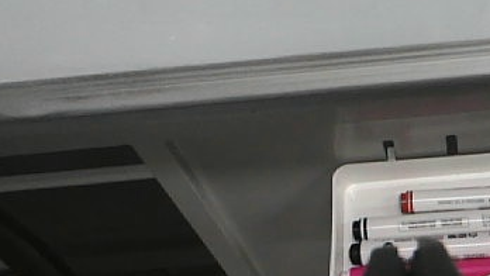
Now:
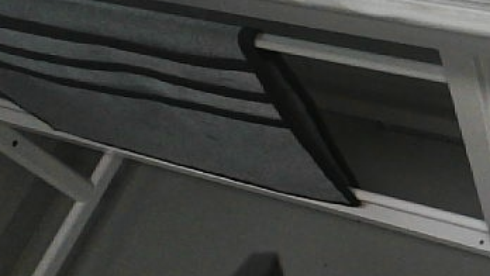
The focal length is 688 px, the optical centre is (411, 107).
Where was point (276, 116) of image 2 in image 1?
[3, 266]
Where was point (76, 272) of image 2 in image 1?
out of view
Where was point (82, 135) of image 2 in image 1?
out of view
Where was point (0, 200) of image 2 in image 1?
out of view
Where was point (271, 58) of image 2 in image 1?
out of view
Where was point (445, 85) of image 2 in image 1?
[154, 180]
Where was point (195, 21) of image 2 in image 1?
out of view
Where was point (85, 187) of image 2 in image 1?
out of view
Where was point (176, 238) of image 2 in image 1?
out of view
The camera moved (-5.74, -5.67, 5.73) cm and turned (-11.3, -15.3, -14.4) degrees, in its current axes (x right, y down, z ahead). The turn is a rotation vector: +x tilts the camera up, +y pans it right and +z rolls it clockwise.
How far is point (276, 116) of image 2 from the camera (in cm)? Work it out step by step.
In image 1: (3, 266)
Lens distortion: too large to triangulate
Depth by eye: about 52.0 cm
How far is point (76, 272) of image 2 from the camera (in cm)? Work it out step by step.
In image 1: out of view, so can't triangulate
Depth by eye: about 117.4 cm
